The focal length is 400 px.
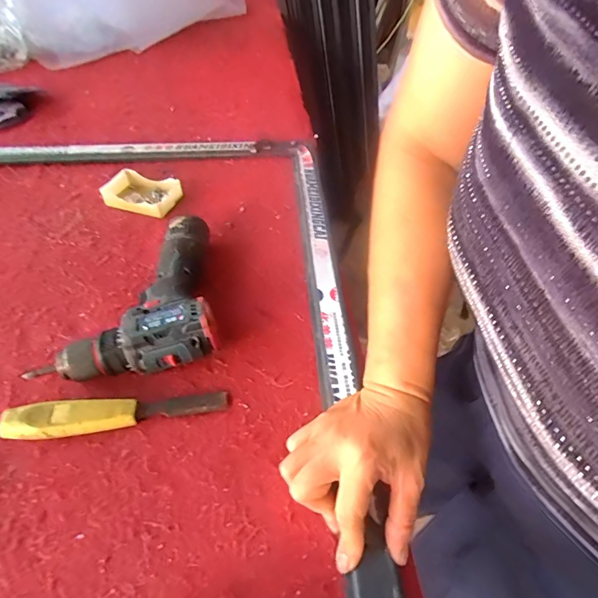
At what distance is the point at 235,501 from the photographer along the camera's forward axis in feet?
1.071

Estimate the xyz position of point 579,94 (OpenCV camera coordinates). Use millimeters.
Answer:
(102, -75, 146)

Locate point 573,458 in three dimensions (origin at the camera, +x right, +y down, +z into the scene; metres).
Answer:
(0.101, 0.059, 0.147)

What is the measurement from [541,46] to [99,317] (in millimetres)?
456

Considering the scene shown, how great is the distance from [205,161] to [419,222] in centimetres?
46.5

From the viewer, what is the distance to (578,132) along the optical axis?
146mm

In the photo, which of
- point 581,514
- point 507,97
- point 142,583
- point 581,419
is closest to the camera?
point 581,419

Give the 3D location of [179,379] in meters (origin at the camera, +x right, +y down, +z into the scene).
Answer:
(-0.120, 0.081, 0.399)

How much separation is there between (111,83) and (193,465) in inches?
35.17

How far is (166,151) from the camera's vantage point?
0.691 m

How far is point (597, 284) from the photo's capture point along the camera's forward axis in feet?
0.449

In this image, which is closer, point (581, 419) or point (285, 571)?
point (581, 419)

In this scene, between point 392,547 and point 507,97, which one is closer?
point 507,97

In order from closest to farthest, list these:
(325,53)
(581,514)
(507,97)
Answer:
(507,97) < (581,514) < (325,53)

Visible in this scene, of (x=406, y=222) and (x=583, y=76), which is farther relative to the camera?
(x=406, y=222)

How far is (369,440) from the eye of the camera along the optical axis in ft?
0.956

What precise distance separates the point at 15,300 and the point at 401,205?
45.3 cm

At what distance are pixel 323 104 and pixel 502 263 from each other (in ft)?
4.635

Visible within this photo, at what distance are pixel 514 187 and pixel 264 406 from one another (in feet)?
0.941

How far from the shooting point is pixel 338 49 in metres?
1.391

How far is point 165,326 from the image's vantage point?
376 millimetres

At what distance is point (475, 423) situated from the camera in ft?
1.153

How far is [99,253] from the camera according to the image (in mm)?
525
